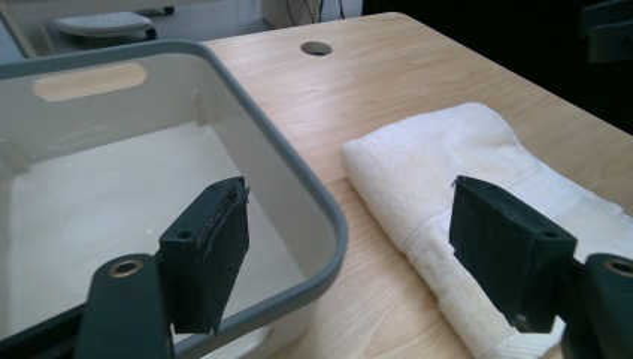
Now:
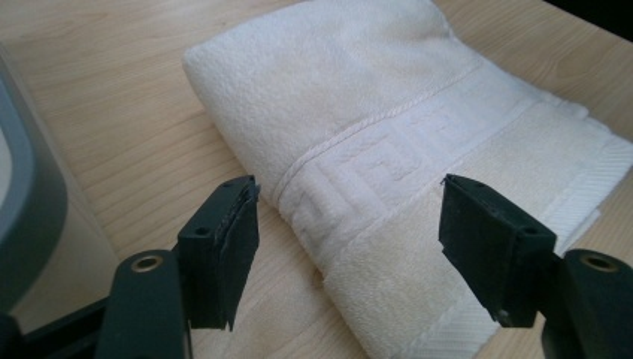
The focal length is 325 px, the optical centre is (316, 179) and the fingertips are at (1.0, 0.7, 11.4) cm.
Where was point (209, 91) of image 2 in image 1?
[362, 172]
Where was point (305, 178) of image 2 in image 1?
[431, 234]
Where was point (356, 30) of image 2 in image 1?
[455, 139]
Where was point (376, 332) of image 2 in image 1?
[480, 333]
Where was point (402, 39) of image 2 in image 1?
[485, 147]
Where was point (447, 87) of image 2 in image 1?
[517, 183]
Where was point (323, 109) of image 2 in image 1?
[441, 192]
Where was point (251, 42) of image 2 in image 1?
[392, 144]
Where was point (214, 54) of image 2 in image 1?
[367, 149]
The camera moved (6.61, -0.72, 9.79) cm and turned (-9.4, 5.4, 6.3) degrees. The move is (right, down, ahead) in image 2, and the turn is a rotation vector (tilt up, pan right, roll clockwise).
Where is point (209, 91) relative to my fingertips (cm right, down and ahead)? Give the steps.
Match in image 1: (362, 172)
Lens distortion: small
Without the rotation = (362, 172) rotated by (9.4, -5.4, -6.3) degrees = (328, 115)
Parallax in x = 328 - 209 = 119 px
Pixels from centre = 328 - 316 = 12 px
Depth = (focal length × move right - pixels from centre × move ahead) / parallax = (325 × 6.61 - 12 × 9.79) / 119 = (2148.25 - 117.48) / 119 = 2030.77 / 119 = 17.1 cm
Right of the camera = (x - centre x) × depth / focal length = (209 - 316) × 17.1 / 325 = -5.6 cm
Down from the camera = (y - centre y) × depth / focal length = (91 - 179) × 17.1 / 325 = -4.6 cm
From the fingertips = (right, down, depth) - fingertips = (-5.6, -4.6, 17.1) - (1.0, 0.7, 11.4) = (-6.6, -5.3, 5.7) cm
Would closing now pinch that exact spot? no
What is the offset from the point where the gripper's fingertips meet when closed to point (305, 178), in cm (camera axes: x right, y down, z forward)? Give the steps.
Match in image 1: (431, 234)
Lens distortion: small
Without the rotation = (431, 234) rotated by (9.4, -5.4, -6.3) degrees = (399, 169)
Parallax in x = 399 - 305 = 94 px
Pixels from centre = 399 - 316 = 83 px
Depth = (focal length × move right - pixels from centre × move ahead) / parallax = (325 × 6.61 - 83 × 9.79) / 94 = (2148.25 - 812.57) / 94 = 1335.68 / 94 = 14.2 cm
Right of the camera = (x - centre x) × depth / focal length = (305 - 316) × 14.2 / 325 = -0.5 cm
Down from the camera = (y - centre y) × depth / focal length = (178 - 179) × 14.2 / 325 = 0.0 cm
From the fingertips = (right, down, depth) - fingertips = (-0.5, 0.0, 14.2) - (1.0, 0.7, 11.4) = (-1.5, -0.7, 2.8) cm
Would closing now pinch that exact spot? no
